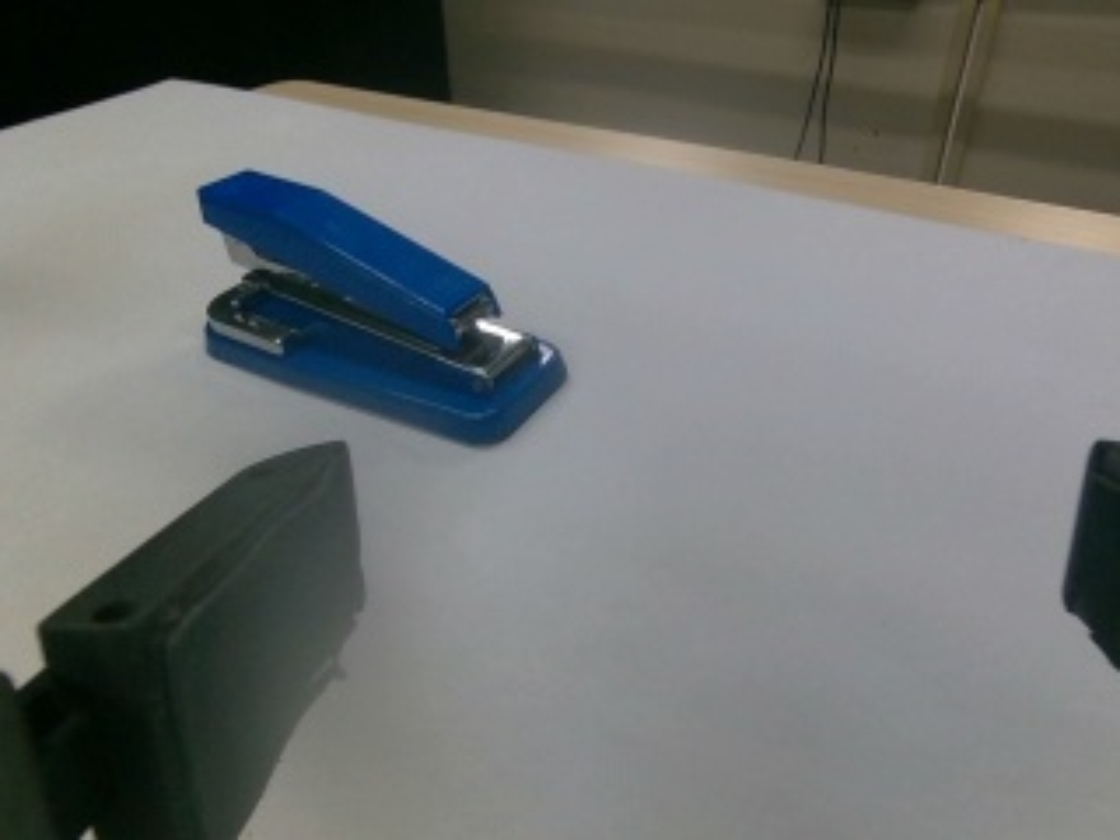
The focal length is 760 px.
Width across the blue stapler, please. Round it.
Roughly 2 inches
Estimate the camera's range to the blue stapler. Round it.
Roughly 10 inches
